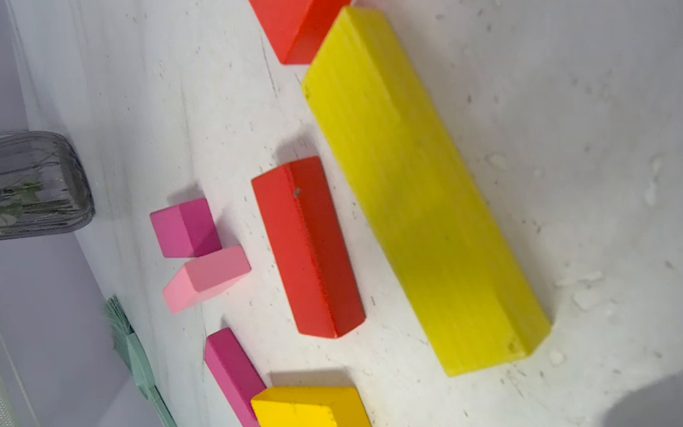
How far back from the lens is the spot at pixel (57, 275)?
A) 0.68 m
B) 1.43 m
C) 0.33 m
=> A
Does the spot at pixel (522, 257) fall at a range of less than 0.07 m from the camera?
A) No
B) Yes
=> A
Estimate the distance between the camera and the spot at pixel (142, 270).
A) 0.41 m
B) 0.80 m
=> A
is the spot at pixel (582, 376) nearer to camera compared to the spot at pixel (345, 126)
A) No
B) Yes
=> B
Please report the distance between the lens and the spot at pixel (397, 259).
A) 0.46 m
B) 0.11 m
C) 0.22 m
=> B
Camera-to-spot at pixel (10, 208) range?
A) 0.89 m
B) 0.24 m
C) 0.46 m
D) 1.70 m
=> C
